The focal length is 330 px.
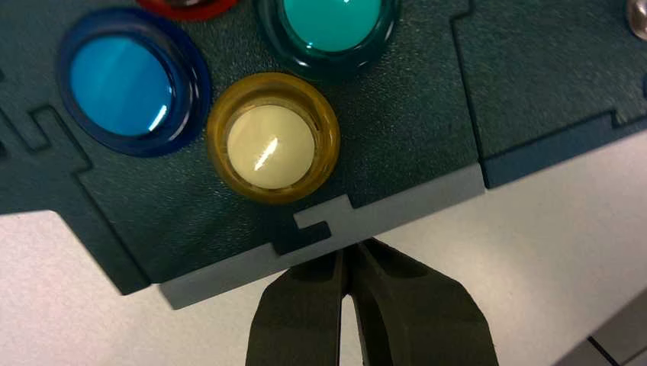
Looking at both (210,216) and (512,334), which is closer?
(210,216)

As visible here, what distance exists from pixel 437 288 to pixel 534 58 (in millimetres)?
61

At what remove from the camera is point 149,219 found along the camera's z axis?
0.088 meters

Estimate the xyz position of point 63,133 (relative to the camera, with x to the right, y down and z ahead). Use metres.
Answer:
(-0.061, -0.012, 0.078)

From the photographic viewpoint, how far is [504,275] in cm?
21.4

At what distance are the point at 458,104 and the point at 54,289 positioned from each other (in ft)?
0.769

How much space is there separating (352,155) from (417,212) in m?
0.025

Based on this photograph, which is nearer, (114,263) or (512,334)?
(114,263)

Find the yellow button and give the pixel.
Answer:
[272, 148]

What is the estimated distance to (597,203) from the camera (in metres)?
0.201

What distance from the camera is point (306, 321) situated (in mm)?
71

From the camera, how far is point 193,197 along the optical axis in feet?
0.283

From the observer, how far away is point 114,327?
0.670 ft

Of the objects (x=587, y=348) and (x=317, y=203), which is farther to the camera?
(x=587, y=348)

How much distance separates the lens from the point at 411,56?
0.254 feet

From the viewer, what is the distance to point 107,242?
0.089 m

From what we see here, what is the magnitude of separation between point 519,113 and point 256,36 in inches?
2.67

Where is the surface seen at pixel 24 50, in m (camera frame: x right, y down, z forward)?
(-0.064, -0.029, 0.071)
